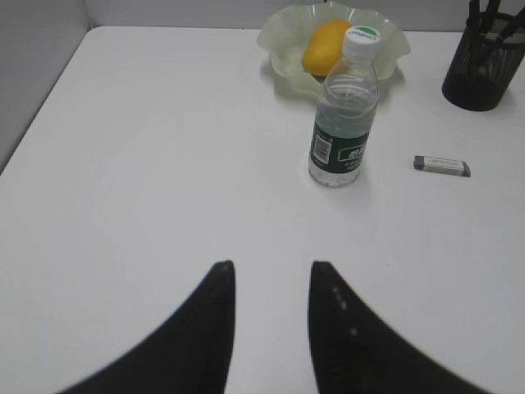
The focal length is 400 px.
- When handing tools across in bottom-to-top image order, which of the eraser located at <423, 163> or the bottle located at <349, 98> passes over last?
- The bottle.
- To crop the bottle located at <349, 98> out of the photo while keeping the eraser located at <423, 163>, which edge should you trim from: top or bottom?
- Top.
